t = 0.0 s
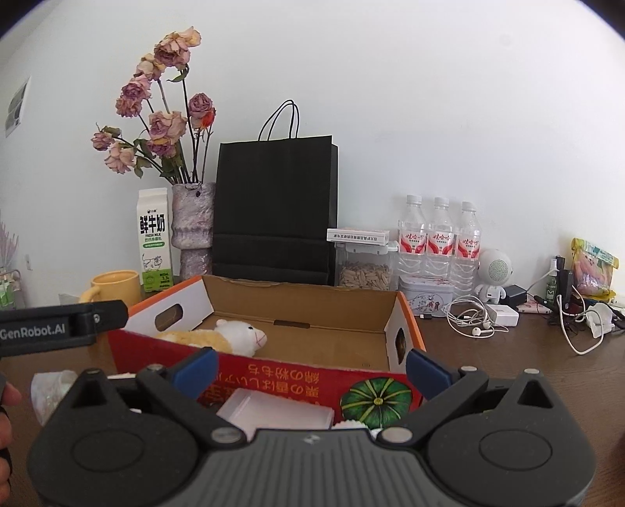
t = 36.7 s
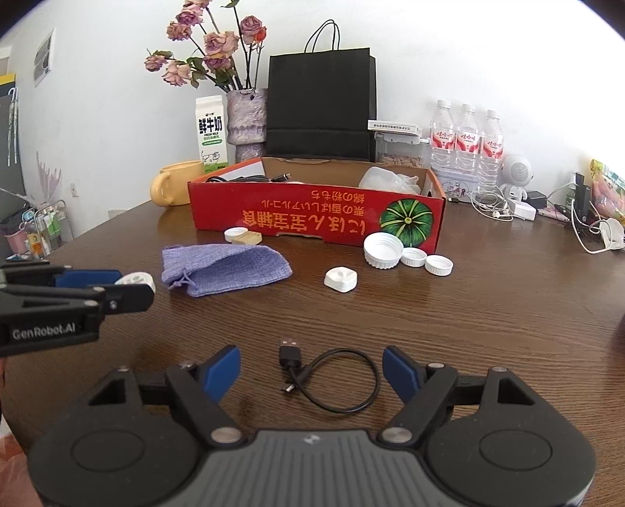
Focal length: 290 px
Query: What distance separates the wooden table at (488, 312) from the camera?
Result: about 22.8 cm
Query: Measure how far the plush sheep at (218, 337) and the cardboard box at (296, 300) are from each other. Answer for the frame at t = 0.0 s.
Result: about 17.9 cm
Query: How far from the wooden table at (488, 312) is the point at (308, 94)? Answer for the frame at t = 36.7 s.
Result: about 59.3 cm
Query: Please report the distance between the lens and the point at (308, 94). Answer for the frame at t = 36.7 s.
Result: about 56.7 cm
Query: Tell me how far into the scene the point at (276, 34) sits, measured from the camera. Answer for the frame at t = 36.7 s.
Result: about 58.2 cm
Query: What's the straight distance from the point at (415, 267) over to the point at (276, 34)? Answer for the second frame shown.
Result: about 75.7 cm
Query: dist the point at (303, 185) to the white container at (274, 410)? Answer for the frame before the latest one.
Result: about 43.0 cm
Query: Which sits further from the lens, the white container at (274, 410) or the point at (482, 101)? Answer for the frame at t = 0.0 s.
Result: the point at (482, 101)
